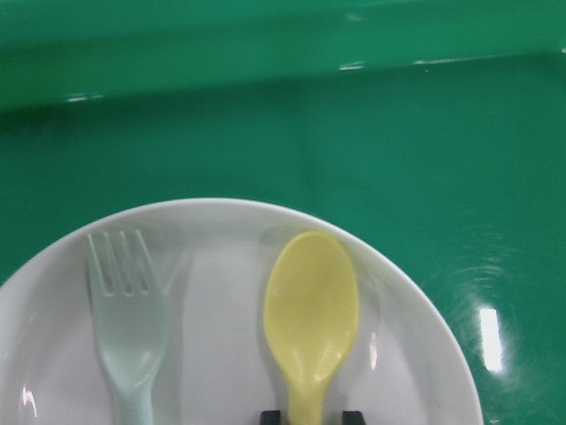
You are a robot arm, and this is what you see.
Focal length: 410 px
Of the two, the surface at (157, 33) and the surface at (418, 227), which is closest to the camera? Use a full sentence.
Answer:
Depth-wise, of the surface at (157, 33) and the surface at (418, 227), the nearer is the surface at (157, 33).
How much distance separates the camera from the surface at (246, 127) in centimeters? Use a full sentence.
Answer:
The surface at (246, 127) appears at a camera distance of 15.5 cm.
At what distance from the camera does the surface at (160, 314) appear in centimeters? Use a full sentence.
Answer:
In camera coordinates, the surface at (160, 314) has a depth of 14.7 cm.
camera to the surface at (75, 324) distance pls
In centimeters, please. Use a full sentence.
Answer:
Along the camera's viewing axis, the surface at (75, 324) is 15.0 cm out.
